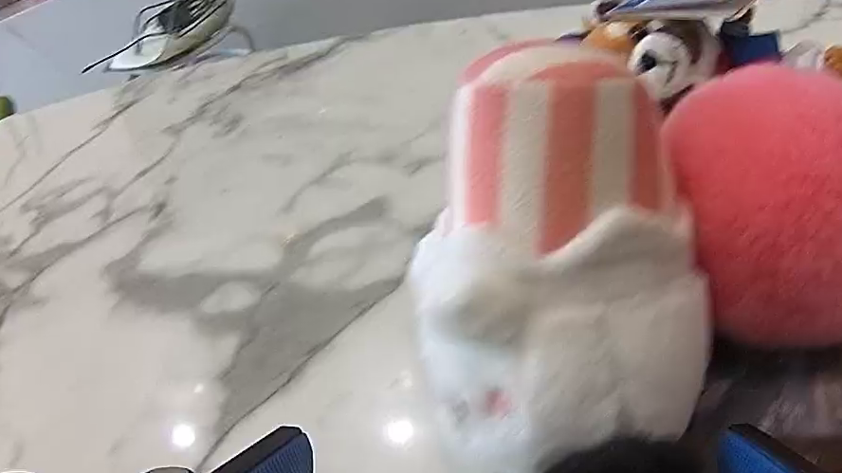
(1) The pink-striped hat — depth? [centimetres] Number only.
Solution: 15
(2) To grasp the pink-striped hat, what opening width is needed? [centimetres] Number only.
Solution: 5
(3) Estimate how far the marble table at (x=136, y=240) lies from the pink-striped hat at (x=559, y=143) in the physical scene. [centimetres] Number only.
Solution: 26
(4) In this picture, how far from the camera is the marble table? [centimetres] Number only.
Solution: 32
